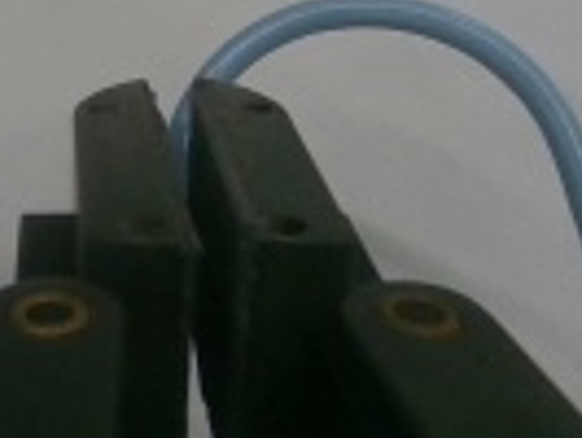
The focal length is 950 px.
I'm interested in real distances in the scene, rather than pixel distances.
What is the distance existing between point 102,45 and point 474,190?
0.212 ft

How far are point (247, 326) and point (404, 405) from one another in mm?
17

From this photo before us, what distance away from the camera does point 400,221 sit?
0.156 m

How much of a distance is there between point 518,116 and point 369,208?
0.031 meters

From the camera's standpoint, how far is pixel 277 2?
167 millimetres

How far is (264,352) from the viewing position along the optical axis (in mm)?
78

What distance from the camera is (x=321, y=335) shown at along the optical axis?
7.8 centimetres

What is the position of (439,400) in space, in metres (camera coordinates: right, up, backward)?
(0.009, -0.011, -0.066)

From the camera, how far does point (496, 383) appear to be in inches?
2.69

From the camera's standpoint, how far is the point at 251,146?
0.303ft

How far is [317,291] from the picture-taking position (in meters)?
0.077

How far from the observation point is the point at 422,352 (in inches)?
2.78

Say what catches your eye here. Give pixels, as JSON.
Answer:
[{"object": "blue wire hanger", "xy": [483, 45]}]

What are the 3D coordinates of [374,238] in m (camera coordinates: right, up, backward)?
(0.012, -0.003, -0.154)
